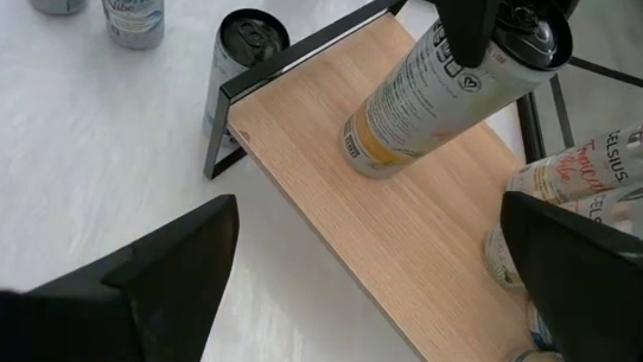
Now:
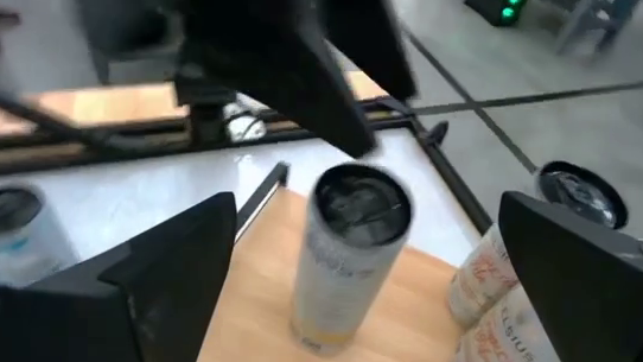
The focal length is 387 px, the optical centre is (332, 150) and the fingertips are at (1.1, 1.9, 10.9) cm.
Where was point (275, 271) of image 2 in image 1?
[359, 82]
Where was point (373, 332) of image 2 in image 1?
[423, 175]
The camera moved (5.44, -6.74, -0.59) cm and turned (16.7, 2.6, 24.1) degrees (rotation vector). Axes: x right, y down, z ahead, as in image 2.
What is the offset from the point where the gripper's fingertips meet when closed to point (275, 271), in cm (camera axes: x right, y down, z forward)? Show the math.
Same point in image 1: (359, 82)
Lens distortion: small
Corrected for the turn = (359, 82) rotated by (-16.7, -2.6, -24.1) degrees = (335, 191)
Parallax in y = 191 - 271 = -80 px
Pixels from centre = 191 - 150 = 41 px
Depth = (focal length * move down - pixels from centre * move ahead) / parallax = (387 * (-6.74) - 41 * (-0.59)) / (-80) = (-2608.38 - (-24.19)) / (-80) = -2584.19 / (-80) = 32.3 cm
Right of the camera = (x - centre x) * depth / focal length = (275 - 332) * 32.3 / 387 = -4.8 cm
Down from the camera = (y - centre y) * depth / focal length = (271 - 150) * 32.3 / 387 = 10.1 cm
Offset = (right, down, depth) - fingertips = (-4.8, 10.1, 32.3) - (1.1, 1.9, 10.9) = (-5.9, 8.2, 21.4) cm
If I closed now, would that point be between the fingertips? no
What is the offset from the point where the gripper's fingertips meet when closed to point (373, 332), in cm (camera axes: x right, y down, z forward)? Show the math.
Same point in image 1: (423, 175)
Lens distortion: small
Corrected for the turn = (423, 175) rotated by (-16.7, -2.6, -24.1) degrees = (435, 251)
Parallax in y = 251 - 332 = -81 px
Pixels from centre = 251 - 150 = 101 px
Depth = (focal length * move down - pixels from centre * move ahead) / parallax = (387 * (-6.74) - 101 * (-0.59)) / (-81) = (-2608.38 - (-59.59)) / (-81) = -2548.79 / (-81) = 31.5 cm
Right of the camera ~ 3.3 cm
Down from the camera ~ 15.0 cm
Offset = (right, down, depth) - fingertips = (3.3, 15.0, 31.5) - (1.1, 1.9, 10.9) = (2.2, 13.1, 20.6) cm
If I closed now, would that point be between the fingertips? no
